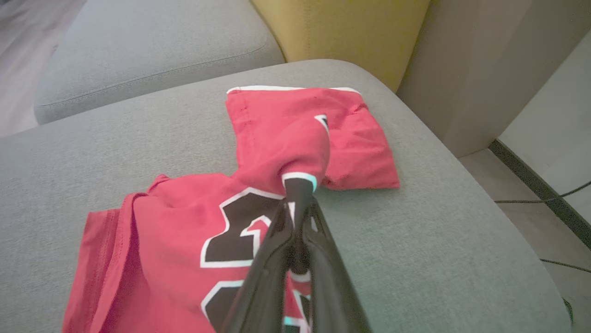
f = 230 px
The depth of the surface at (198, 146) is 0.266 metres.
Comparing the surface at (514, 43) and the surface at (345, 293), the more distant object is the surface at (514, 43).
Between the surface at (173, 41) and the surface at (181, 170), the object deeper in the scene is the surface at (173, 41).
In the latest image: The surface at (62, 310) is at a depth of 0.172 metres.
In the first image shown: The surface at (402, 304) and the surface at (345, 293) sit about 0.155 metres from each other.
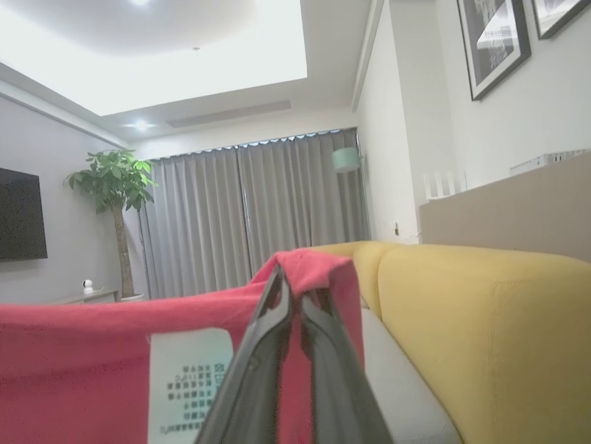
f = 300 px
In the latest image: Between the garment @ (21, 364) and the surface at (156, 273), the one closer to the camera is the garment @ (21, 364).
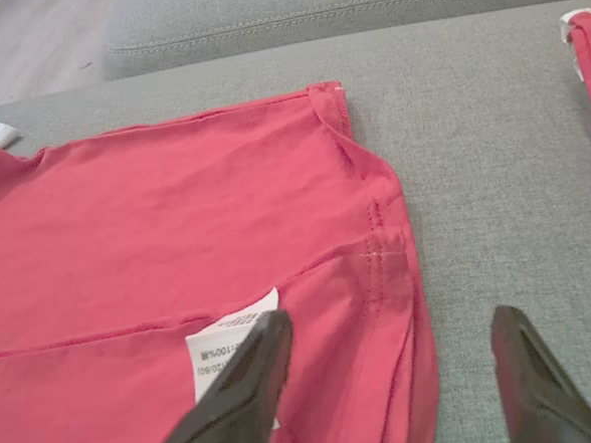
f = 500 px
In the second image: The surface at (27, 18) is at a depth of 2.193 metres.
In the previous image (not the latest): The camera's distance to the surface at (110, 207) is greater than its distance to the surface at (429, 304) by 2.672 metres.
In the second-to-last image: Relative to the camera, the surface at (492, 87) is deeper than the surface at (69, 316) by 1.309 metres.
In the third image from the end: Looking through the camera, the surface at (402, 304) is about 0.180 metres away.
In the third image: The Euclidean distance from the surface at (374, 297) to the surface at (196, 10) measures 0.467 metres.
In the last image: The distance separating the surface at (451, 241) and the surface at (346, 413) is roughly 0.090 metres.
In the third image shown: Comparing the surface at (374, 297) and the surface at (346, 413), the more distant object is the surface at (374, 297).
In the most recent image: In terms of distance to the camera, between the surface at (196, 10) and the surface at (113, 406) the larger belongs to the surface at (196, 10).
